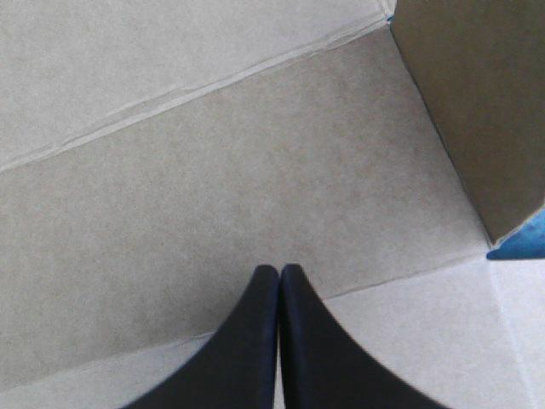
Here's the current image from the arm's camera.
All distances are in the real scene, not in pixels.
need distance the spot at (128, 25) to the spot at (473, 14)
142 mm
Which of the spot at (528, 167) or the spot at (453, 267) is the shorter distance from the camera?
the spot at (528, 167)
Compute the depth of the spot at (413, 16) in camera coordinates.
143 mm
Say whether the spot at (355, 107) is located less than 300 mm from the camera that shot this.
yes
